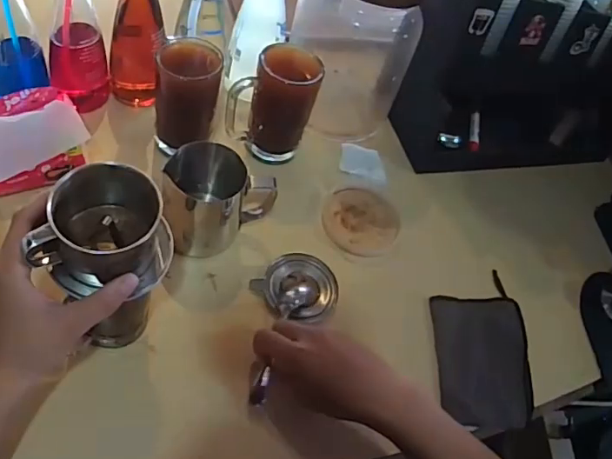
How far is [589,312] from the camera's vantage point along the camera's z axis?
2.024 feet

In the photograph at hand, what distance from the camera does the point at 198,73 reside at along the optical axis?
50.3cm

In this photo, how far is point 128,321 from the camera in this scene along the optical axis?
0.43 meters

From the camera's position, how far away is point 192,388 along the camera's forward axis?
44.1cm

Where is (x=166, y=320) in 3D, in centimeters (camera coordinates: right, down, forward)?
(-12.5, 8.4, 47.3)

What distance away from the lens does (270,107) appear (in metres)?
0.56

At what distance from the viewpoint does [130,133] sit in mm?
585

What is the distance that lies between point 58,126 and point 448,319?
0.45m

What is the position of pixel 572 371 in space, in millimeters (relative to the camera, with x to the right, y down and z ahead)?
(329, 166, 566)

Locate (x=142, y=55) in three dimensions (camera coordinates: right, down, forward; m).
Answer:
(-0.178, -0.196, 0.555)

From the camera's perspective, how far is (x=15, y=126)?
18.07 inches

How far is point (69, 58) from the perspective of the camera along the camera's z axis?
522mm

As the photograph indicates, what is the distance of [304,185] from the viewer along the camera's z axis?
1.996 feet
